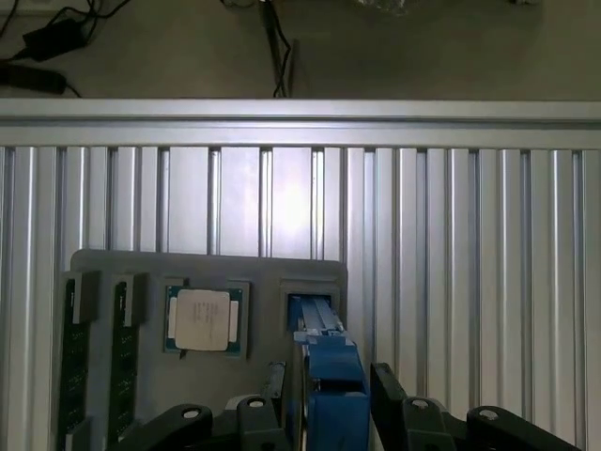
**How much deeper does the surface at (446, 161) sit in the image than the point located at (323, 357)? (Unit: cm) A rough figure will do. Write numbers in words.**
Sixteen centimetres

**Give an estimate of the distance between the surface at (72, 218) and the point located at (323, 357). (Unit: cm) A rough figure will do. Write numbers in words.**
Twenty-five centimetres

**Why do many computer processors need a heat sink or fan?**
They give off heat while working and need to be kept cool so they don't overheat.

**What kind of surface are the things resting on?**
A ridged silver metal surface

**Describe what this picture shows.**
A grey holder with a computer processor and two memory modules sits on a ridged metal surface, with black gripper parts and a blue object at the bottom of the view.

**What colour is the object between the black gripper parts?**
Blue

